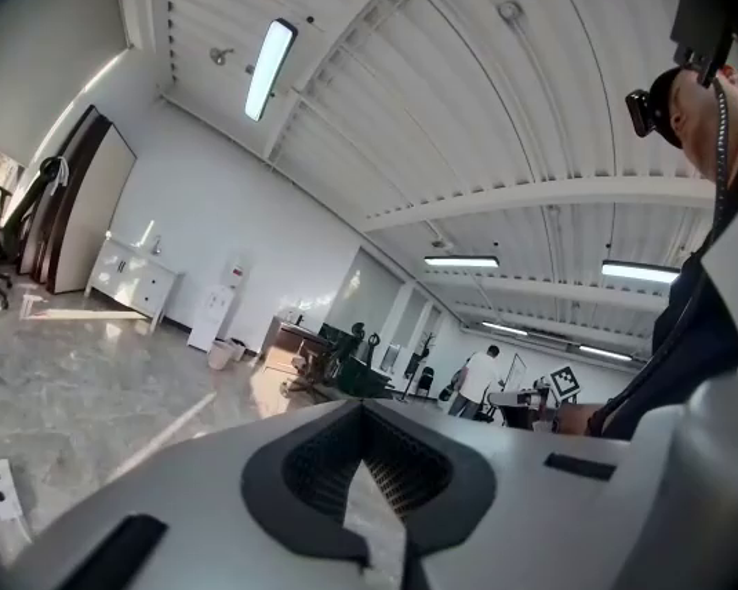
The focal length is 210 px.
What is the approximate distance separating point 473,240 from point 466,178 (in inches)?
46.66

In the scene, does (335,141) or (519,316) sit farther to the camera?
(519,316)

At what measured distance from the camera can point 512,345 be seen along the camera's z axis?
4843 millimetres

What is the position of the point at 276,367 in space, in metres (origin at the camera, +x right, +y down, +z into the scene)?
(-1.315, 1.033, 2.710)

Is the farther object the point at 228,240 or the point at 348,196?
the point at 348,196

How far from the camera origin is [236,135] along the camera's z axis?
7.431 feet

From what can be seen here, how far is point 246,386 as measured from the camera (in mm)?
2024

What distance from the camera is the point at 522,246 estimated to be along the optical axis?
2.46 metres

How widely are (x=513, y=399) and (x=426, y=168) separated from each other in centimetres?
238.5

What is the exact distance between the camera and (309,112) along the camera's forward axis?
1818 mm

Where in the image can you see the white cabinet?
[131,272]

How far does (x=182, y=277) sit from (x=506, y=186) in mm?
4101

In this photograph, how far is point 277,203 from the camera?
298.8 cm

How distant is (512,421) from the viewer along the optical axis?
0.35m

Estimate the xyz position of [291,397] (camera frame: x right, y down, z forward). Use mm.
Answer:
(-954, 1277, 2318)

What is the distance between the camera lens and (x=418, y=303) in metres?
5.32

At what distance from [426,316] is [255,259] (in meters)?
4.17

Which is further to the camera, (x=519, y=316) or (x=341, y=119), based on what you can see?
(x=519, y=316)
